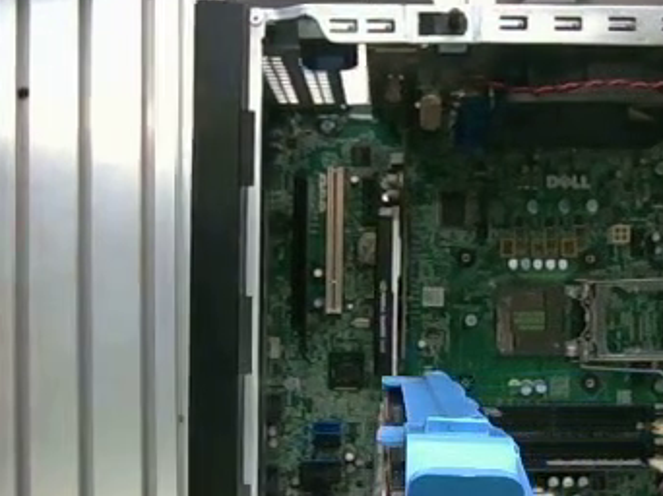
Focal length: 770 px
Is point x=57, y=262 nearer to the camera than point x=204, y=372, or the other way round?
point x=204, y=372
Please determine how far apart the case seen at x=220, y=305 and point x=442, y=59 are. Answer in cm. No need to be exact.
approximately 14 cm
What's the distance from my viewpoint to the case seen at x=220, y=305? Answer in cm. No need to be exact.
approximately 31 cm
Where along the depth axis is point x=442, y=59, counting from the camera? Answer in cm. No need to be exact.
approximately 34 cm
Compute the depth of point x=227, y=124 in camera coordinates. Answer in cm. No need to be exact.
approximately 32 cm
